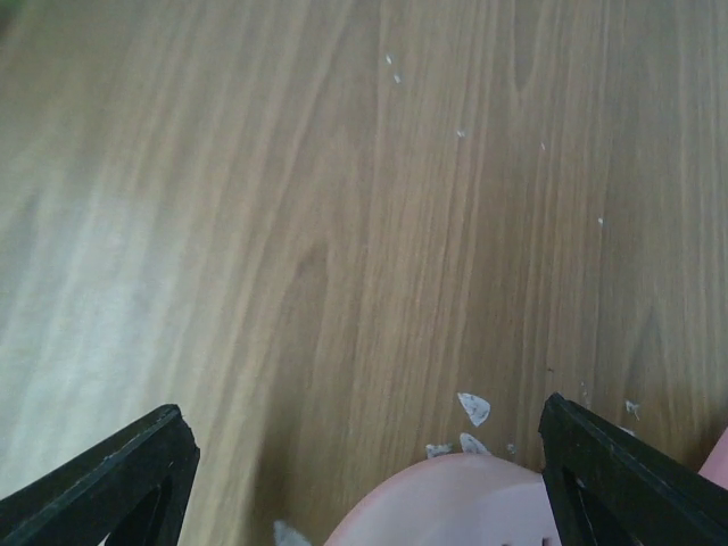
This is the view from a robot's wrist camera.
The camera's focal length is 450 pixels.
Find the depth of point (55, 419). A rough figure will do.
5 inches
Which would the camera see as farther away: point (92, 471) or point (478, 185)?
Point (478, 185)
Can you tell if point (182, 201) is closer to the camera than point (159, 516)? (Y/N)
N
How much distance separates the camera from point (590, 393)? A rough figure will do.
6 inches
